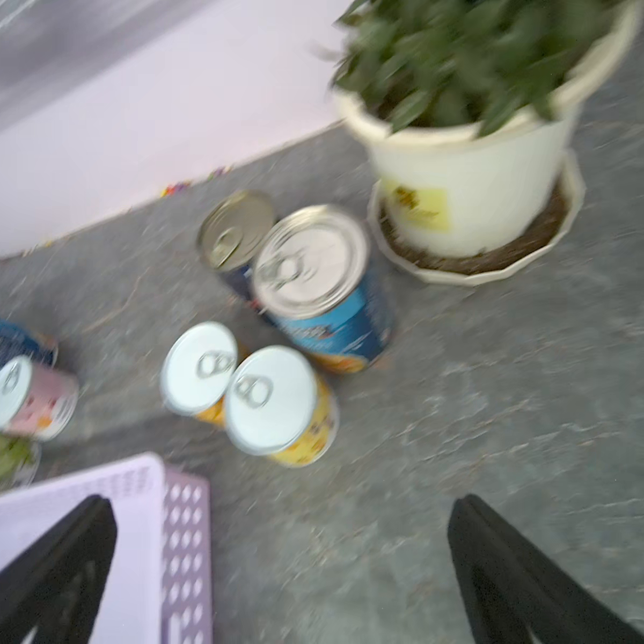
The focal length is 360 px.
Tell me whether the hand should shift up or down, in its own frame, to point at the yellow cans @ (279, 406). down
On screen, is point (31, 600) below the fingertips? yes
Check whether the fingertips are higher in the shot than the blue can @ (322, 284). no
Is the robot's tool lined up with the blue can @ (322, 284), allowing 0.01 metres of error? no
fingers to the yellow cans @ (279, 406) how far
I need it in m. 0.168
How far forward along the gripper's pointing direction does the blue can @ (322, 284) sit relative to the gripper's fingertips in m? 0.157
